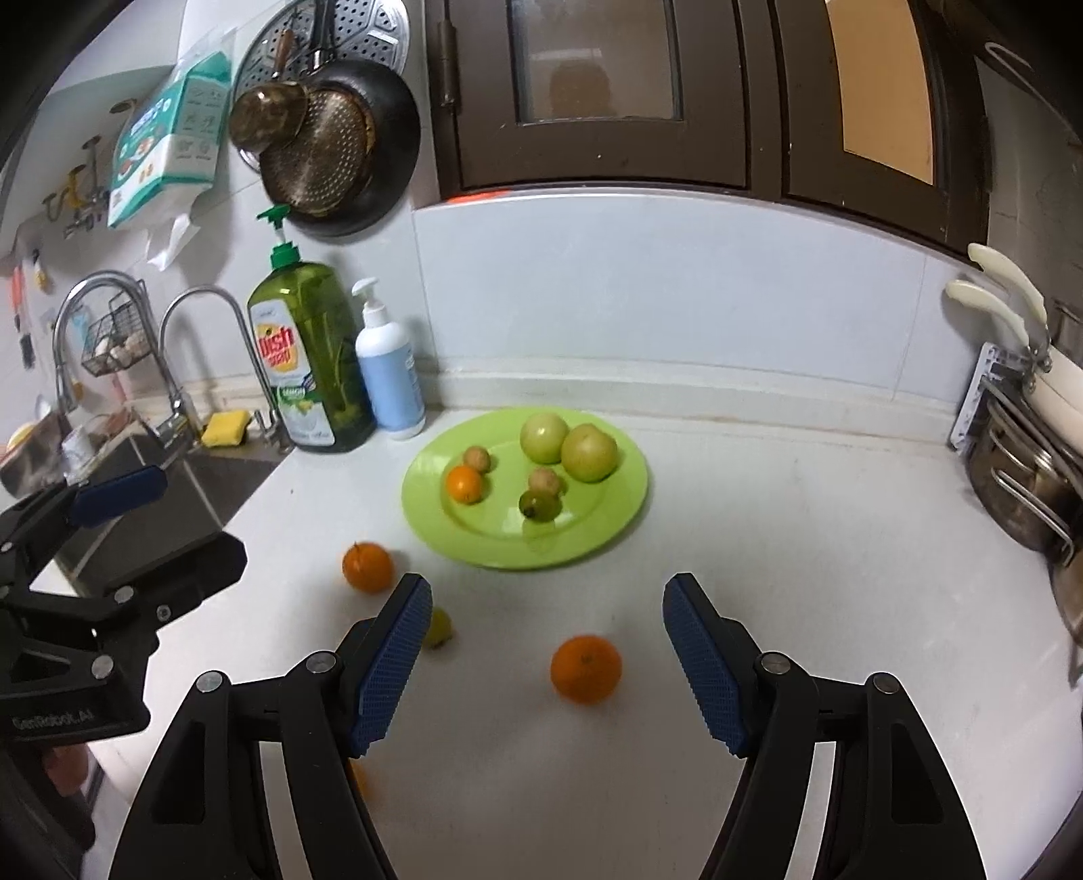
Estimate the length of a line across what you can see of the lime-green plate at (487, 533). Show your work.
Physical size ≈ 21.9 cm
Edge pixels: (402, 493), (647, 483)
Apparent size = √((647 − 402)² + (493 − 483)²) = 245 px
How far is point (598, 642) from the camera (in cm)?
22.4
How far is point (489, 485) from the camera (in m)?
0.388
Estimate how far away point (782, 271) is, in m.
0.354
